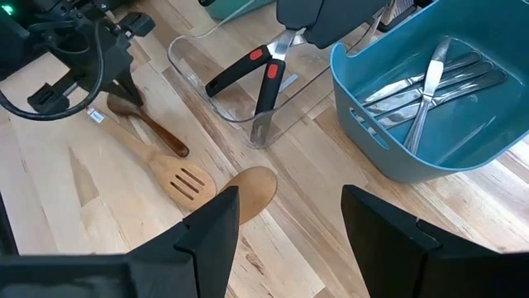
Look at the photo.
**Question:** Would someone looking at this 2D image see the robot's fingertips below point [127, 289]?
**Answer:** no

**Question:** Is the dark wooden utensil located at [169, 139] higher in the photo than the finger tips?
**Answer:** yes

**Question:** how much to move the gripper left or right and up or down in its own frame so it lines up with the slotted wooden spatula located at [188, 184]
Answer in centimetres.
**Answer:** left: 12.7cm; down: 12.4cm

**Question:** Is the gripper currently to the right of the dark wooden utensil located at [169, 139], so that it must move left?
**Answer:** yes

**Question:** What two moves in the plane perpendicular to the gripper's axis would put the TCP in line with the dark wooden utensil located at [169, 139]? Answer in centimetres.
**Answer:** left: 16.5cm; down: 7.4cm

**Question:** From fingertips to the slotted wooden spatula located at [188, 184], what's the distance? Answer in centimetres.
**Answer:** ~29.9cm

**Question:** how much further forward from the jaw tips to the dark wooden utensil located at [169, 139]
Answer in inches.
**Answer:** ~11.5in

